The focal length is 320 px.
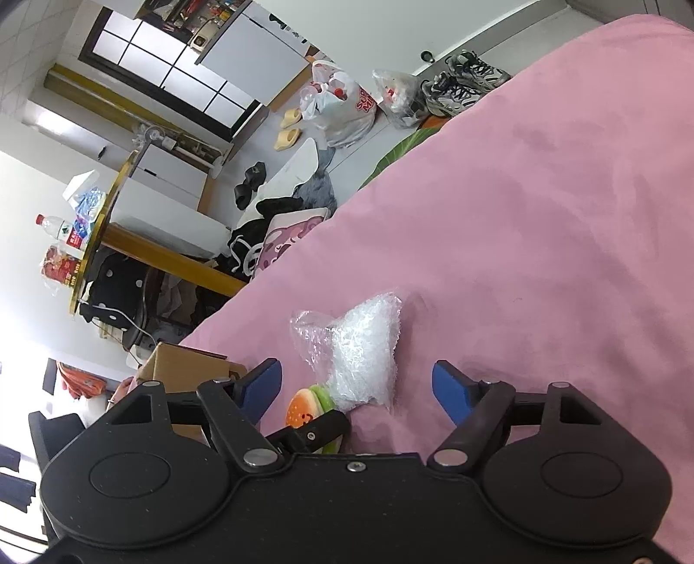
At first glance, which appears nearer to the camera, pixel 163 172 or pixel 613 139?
pixel 613 139

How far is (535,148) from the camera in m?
0.16

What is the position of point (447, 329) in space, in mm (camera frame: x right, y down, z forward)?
(51, 24, 177)

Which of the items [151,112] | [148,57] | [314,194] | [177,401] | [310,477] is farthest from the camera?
[151,112]

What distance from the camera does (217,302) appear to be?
1.24 metres

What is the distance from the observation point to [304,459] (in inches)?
2.25

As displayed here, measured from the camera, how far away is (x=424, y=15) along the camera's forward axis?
78.1cm

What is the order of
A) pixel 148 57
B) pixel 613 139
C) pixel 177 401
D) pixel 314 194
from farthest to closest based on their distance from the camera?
1. pixel 148 57
2. pixel 314 194
3. pixel 613 139
4. pixel 177 401

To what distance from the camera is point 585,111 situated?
14.0 cm

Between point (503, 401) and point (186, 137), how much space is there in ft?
10.59

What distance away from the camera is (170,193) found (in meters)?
2.21

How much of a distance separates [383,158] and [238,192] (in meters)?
1.04

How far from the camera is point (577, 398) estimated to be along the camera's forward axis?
0.07m

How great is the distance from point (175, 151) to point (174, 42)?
1.02 meters

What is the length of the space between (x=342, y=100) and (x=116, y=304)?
1232 millimetres

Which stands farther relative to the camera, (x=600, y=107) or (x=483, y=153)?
(x=483, y=153)

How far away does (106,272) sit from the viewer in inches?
43.00

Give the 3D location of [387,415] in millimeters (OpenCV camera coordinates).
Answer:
(19, 78, 186)

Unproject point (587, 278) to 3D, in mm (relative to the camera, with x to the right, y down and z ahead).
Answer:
(110, -4, 124)

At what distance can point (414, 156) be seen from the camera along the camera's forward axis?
9.67 inches

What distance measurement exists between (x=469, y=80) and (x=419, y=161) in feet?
2.50

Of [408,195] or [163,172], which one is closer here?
[408,195]

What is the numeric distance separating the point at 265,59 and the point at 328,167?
4.265 feet
